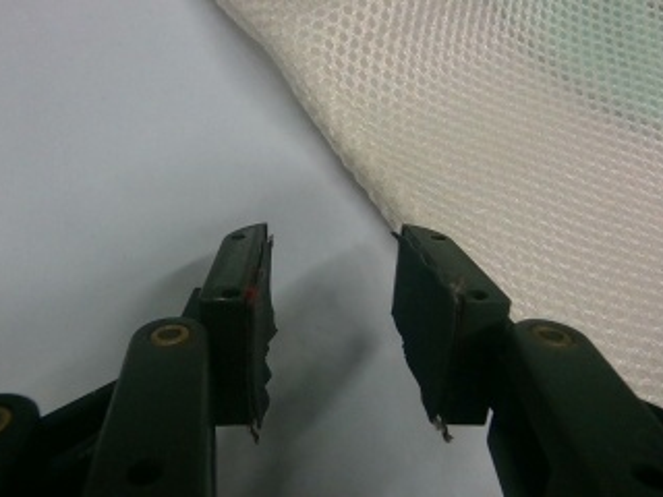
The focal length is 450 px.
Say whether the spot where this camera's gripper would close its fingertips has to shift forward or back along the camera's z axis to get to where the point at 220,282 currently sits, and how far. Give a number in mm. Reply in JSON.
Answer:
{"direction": "back", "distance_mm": 35}

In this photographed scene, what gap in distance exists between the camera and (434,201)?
13.6 centimetres

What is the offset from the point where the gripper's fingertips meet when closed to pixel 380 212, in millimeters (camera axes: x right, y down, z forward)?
(14, -13, 24)

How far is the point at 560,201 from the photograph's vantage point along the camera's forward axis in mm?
148

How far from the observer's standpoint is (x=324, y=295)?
0.403 feet

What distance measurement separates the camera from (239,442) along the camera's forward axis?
0.342 feet

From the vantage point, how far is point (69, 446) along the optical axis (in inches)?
2.34

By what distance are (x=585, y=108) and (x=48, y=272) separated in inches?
7.09

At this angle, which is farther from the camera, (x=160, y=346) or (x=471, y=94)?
(x=471, y=94)

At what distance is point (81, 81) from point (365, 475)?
0.469 feet

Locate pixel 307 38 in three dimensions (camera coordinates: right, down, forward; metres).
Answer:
(-0.008, -0.068, 0.145)

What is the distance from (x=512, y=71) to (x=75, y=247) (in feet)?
0.51

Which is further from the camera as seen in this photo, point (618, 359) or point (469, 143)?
point (469, 143)

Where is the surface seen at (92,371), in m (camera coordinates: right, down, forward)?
(-0.058, 0.030, 0.105)

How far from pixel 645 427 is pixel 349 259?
0.266 feet

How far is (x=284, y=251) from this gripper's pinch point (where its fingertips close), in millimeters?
19

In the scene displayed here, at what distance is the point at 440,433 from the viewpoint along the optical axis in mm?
113

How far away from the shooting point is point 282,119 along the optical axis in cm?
14.5

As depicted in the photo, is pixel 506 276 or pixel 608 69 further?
pixel 608 69

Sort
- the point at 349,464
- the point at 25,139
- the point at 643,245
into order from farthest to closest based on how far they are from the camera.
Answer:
the point at 643,245, the point at 25,139, the point at 349,464

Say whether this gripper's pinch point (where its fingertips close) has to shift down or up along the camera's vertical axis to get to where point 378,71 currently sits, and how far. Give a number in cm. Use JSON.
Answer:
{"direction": "up", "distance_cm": 6.0}

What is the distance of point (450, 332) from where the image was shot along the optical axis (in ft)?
0.25

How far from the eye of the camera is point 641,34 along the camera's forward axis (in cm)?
17.4

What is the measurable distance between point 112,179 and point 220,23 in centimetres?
7.2

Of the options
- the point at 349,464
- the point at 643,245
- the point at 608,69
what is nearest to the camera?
the point at 349,464

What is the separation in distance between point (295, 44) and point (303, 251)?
0.07m

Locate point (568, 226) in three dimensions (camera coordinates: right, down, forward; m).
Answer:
(0.073, -0.007, 0.145)
